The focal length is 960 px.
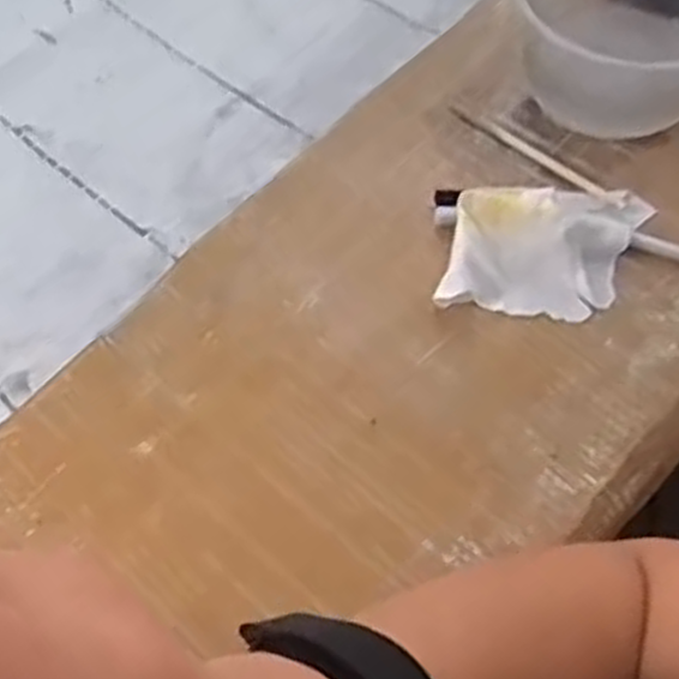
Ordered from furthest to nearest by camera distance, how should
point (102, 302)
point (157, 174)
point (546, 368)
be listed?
point (157, 174), point (102, 302), point (546, 368)

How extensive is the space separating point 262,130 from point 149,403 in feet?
0.771

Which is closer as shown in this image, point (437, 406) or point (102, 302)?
point (437, 406)

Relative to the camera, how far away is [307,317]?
53.1 cm

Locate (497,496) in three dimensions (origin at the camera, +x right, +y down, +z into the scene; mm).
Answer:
(77, 77, 482)

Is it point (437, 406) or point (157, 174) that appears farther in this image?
point (157, 174)

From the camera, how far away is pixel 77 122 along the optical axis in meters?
0.655

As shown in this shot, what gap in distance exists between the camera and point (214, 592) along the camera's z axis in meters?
0.453

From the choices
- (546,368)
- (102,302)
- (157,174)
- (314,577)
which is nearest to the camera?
(314,577)

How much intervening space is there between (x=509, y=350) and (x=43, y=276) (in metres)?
0.283

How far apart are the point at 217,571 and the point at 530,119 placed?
346mm

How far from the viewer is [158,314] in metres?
0.533

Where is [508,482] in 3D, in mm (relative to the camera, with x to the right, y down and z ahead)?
(83, 71, 485)

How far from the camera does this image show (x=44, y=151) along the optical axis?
641mm

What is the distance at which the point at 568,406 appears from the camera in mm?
504

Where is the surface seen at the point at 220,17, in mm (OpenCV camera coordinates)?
(-91, -243, 722)

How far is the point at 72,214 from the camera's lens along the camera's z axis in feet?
2.003

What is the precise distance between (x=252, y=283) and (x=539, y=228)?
6.34 inches

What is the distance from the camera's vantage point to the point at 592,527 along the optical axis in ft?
1.576

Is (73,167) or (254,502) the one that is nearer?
(254,502)

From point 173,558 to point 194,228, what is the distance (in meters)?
0.225

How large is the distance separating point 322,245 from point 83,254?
15.3cm

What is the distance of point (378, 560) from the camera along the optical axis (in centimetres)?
46.4
